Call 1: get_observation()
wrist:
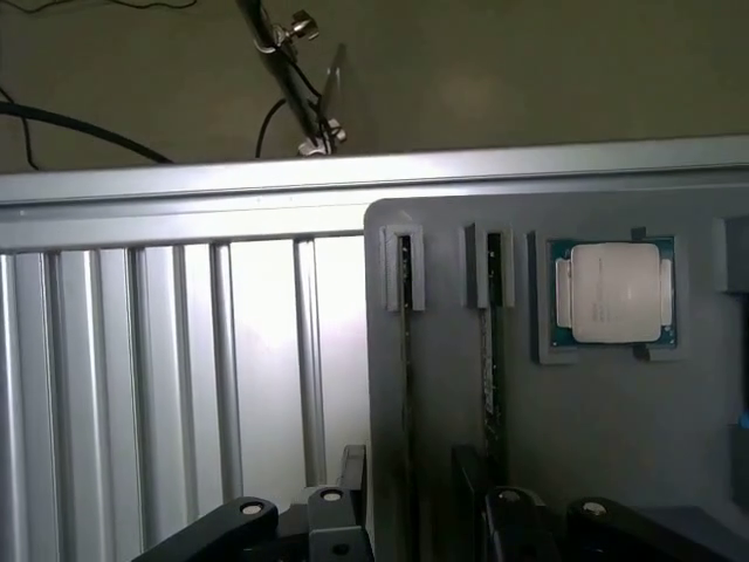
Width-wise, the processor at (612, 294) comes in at five centimetres.
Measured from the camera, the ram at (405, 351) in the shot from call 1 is twenty centimetres away.
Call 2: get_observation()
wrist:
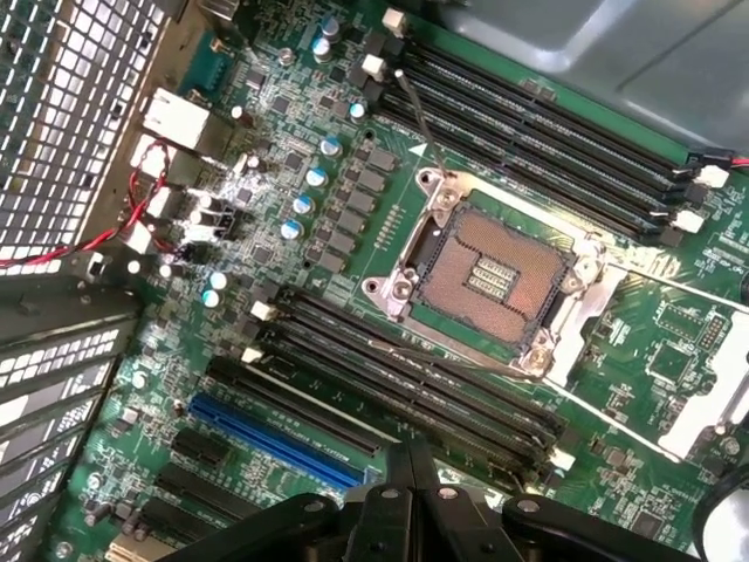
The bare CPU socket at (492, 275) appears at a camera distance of twenty-one centimetres.
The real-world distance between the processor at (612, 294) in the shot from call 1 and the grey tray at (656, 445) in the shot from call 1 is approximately seven centimetres.
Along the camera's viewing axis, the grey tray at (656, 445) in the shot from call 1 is twenty-one centimetres out.
